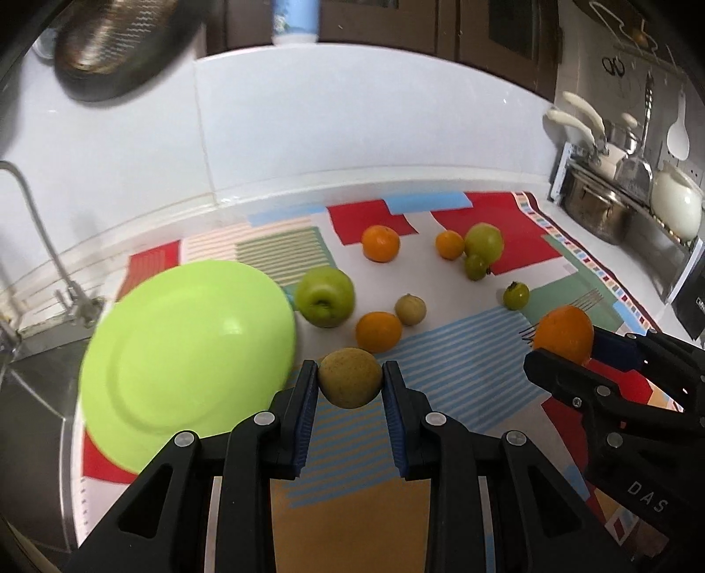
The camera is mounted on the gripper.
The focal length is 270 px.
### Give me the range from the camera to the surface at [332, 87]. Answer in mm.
266 millimetres

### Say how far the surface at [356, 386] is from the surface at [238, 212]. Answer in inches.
12.2 inches

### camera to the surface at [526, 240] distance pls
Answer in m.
0.347 metres

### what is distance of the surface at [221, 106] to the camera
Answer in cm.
23.6 centimetres

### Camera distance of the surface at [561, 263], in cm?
31.2 centimetres

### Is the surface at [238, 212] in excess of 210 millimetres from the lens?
Yep

